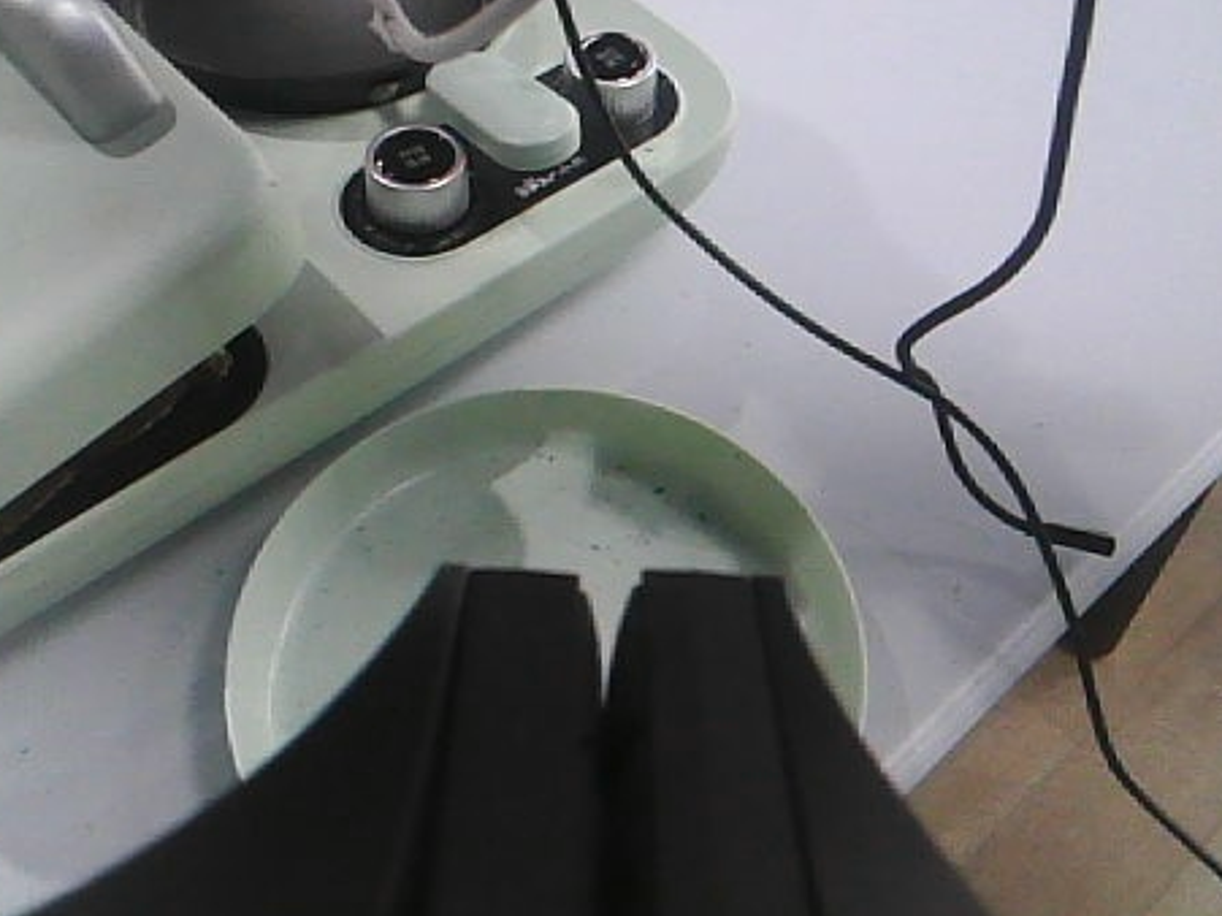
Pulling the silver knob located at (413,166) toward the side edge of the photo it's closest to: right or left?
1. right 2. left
2. left

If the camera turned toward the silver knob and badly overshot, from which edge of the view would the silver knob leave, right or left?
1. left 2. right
2. right

